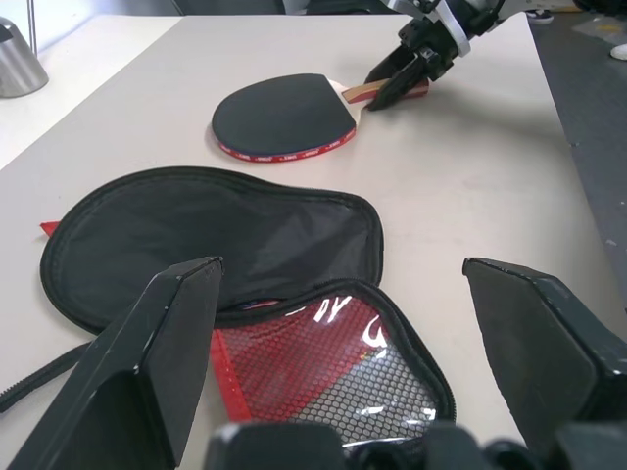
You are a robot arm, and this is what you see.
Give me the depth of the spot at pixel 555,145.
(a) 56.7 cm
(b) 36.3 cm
b
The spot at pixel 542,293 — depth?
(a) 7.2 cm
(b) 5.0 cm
a
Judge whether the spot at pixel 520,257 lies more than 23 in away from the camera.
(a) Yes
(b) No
b
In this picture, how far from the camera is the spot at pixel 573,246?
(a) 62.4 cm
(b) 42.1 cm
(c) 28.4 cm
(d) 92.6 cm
c
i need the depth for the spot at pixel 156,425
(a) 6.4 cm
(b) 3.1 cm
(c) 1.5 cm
a
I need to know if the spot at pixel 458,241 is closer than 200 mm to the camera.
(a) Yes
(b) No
b
